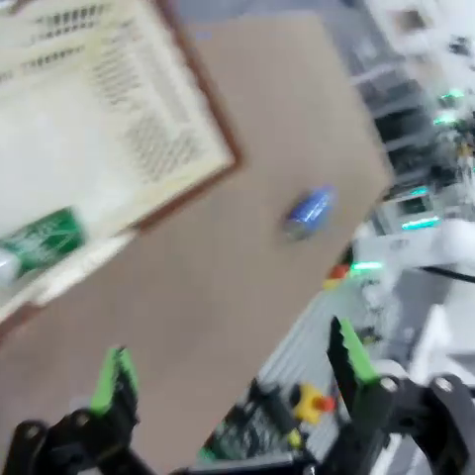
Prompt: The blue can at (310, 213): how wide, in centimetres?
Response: roughly 6.7 centimetres

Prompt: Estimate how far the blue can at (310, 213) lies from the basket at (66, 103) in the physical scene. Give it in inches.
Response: Roughly 18.4 inches in a straight line.

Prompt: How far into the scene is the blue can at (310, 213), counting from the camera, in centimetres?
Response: That's 67.8 centimetres.

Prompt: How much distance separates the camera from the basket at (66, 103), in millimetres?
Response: Close to 429 millimetres.

